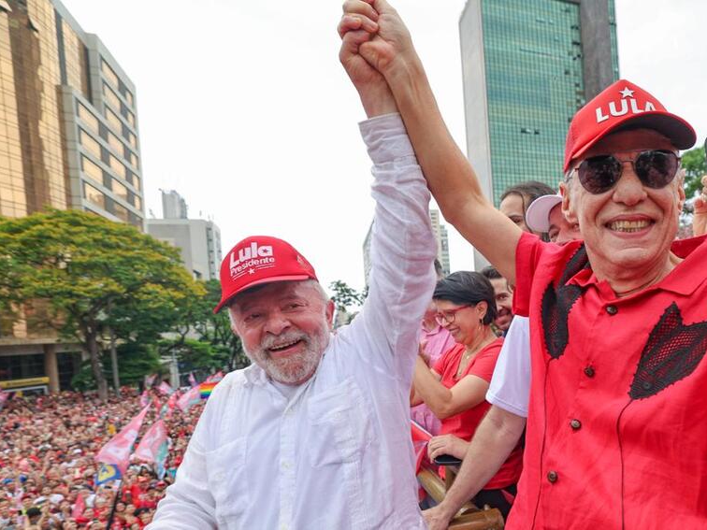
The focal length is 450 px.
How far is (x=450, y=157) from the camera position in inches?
57.0

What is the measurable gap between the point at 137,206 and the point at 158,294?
92.2 ft

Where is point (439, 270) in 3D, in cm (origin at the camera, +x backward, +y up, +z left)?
(-385, -5, -73)

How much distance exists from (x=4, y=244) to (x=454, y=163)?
28717 mm

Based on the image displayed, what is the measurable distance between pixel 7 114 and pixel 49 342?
16.4m

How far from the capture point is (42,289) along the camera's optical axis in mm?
23695

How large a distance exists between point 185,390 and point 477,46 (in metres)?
58.6

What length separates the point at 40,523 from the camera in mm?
7356

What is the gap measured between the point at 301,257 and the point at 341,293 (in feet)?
167

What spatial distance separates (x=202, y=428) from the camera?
1.93m

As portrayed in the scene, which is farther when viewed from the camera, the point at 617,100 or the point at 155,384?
the point at 155,384

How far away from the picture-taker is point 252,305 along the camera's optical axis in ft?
6.24

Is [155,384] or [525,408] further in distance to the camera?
[155,384]

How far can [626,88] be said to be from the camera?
1201 mm

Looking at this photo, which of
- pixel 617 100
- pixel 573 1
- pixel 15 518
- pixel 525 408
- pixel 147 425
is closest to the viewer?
pixel 617 100

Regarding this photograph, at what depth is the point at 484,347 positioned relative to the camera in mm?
2411

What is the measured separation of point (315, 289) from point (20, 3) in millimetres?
45123

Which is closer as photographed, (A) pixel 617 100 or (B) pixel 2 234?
(A) pixel 617 100

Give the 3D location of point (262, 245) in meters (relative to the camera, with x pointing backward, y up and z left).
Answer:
(-1.90, 0.08, 0.38)

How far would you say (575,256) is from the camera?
138 cm

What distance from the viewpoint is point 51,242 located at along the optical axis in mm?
24478

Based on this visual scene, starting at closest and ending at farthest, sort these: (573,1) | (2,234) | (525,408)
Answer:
(525,408), (2,234), (573,1)

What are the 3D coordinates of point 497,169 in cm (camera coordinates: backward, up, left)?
(-5953, 1270, -1912)
